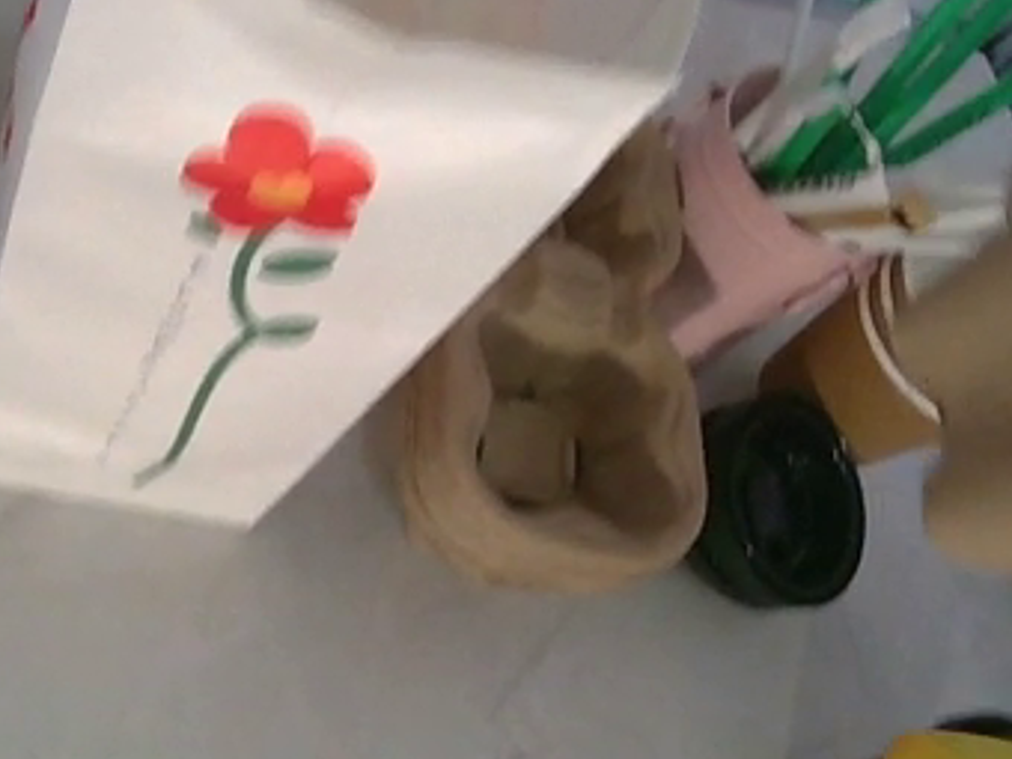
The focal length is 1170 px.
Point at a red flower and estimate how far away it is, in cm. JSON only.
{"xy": [269, 177], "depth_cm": 24.8}
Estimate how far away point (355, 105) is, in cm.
22.7
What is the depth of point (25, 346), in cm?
31.7
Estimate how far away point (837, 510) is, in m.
0.510
